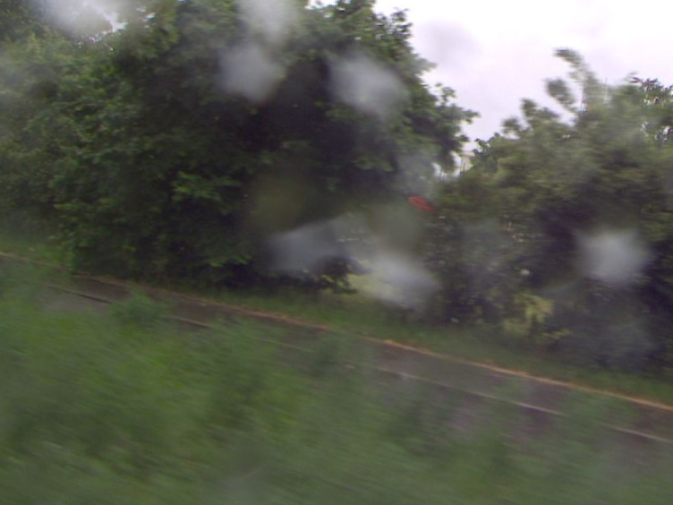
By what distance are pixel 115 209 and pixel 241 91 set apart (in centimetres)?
300

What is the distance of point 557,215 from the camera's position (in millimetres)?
10395

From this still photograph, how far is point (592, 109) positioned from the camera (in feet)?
36.1

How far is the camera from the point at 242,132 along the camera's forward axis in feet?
49.7

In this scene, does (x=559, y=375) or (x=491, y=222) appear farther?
(x=491, y=222)

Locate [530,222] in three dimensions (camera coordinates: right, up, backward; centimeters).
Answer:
(255, 38, -1139)

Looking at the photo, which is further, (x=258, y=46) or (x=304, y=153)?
(x=304, y=153)

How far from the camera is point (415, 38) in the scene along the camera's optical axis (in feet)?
49.7

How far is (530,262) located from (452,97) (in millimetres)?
5337

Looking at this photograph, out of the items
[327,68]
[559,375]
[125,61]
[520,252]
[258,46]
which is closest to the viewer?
[559,375]

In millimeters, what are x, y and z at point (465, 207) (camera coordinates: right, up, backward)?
(1925, 648, -12998)

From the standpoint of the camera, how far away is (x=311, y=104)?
16.2 metres

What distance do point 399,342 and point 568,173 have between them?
3075 mm

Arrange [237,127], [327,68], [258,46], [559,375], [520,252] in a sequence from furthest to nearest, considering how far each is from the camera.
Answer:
[237,127]
[327,68]
[258,46]
[520,252]
[559,375]

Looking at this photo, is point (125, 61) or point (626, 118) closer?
point (626, 118)

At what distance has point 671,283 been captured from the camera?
980 cm

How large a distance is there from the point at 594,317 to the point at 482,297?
8.31 ft

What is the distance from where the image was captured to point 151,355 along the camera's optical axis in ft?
24.0

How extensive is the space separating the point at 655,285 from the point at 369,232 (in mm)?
6824

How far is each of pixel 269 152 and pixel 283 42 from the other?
2.06 m

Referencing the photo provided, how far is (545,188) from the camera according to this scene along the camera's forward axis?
1040cm

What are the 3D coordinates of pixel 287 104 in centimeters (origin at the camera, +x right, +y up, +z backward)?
(-74, 232, -1472)

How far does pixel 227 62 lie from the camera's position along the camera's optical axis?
1301 cm
